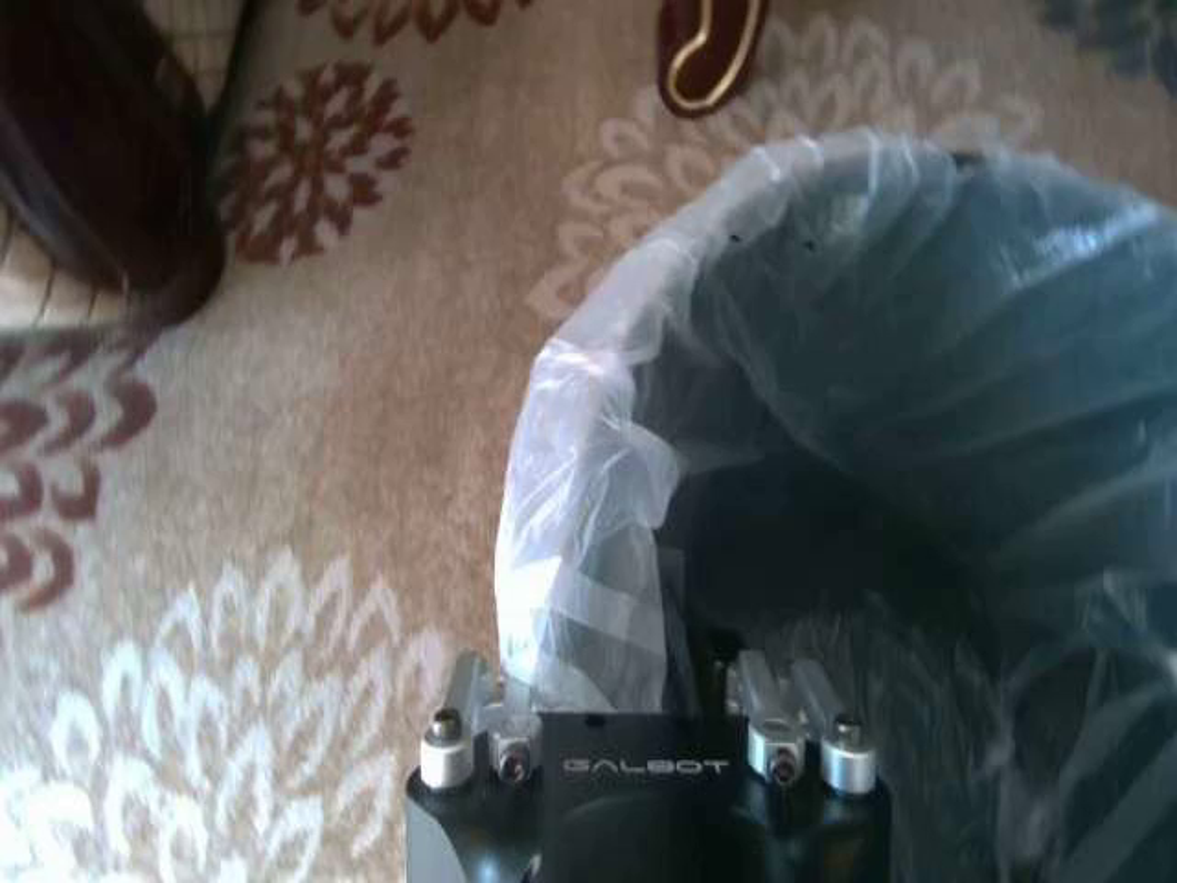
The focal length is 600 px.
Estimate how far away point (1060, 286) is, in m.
0.21
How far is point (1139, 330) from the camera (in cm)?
21.0
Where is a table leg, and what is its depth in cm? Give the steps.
Pixel: (708, 48)
Opposite edges: (657, 58), (753, 58)
Apparent span = 753 - 657 = 96 px
Actual span ≈ 8.8 cm
Depth = focal length · actual span / apparent span = 600 · 8.8 / 96 = 55.0 cm
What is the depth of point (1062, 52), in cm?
51.4
